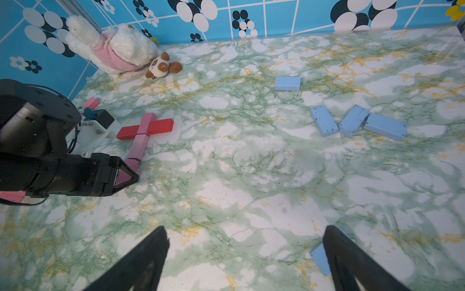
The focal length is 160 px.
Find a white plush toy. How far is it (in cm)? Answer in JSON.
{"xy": [126, 47], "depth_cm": 45.8}
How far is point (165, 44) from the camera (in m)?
0.624
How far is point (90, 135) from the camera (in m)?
0.305
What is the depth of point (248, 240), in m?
0.266
